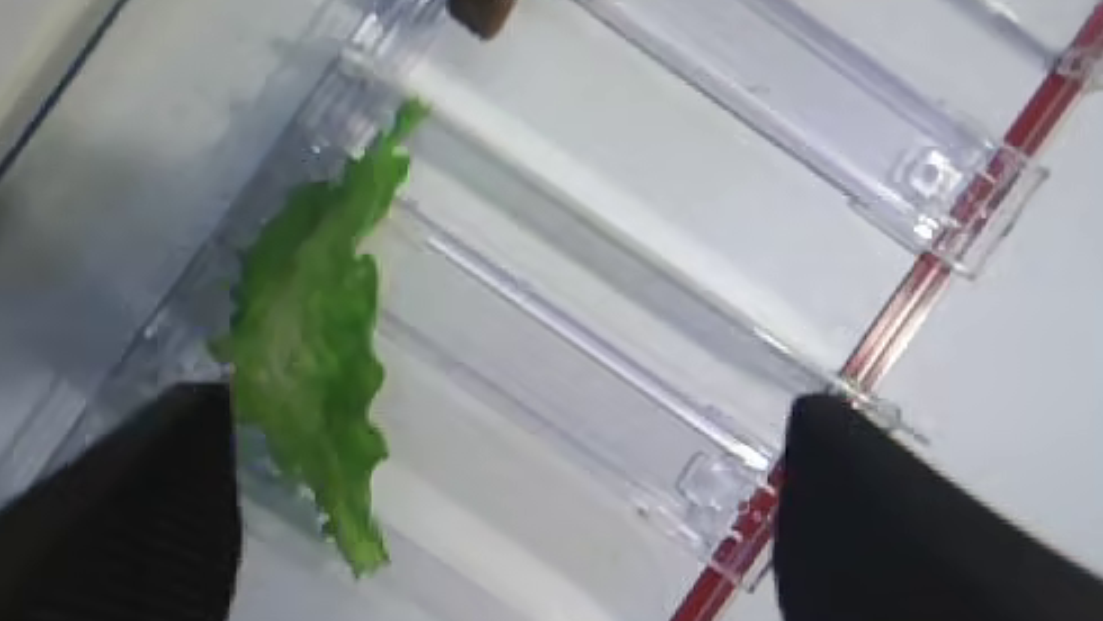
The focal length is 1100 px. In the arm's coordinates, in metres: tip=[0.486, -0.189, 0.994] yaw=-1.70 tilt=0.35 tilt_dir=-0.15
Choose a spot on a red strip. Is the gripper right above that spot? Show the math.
Red strip: at (894, 327)
Where the gripper would land: (511, 289)
Gap right in the image ≈ 0.111 m
Gap up in the image ≈ -0.012 m
Image right, in the arm's axes = (cos(yaw), sin(yaw)) = (cos(-1.70), sin(-1.70)) = (-0.129, -0.992)
Image up, in the arm's axes = (-sin(yaw), cos(yaw)) = (0.992, -0.129)
Move = gap right × image right + gap up × image up = 0.111 × (-0.129, -0.992) + (-0.012) × (0.992, -0.129) = (-0.026, -0.109) m
New position = tip + move = (0.486, -0.189) + (-0.026, -0.109) = (0.460, -0.298) m
Distance to move = √((-0.026)² + (-0.109)²) = 0.112 m
Lined up (within 0.02 m)? 0.112 ≥ 0.02, so no
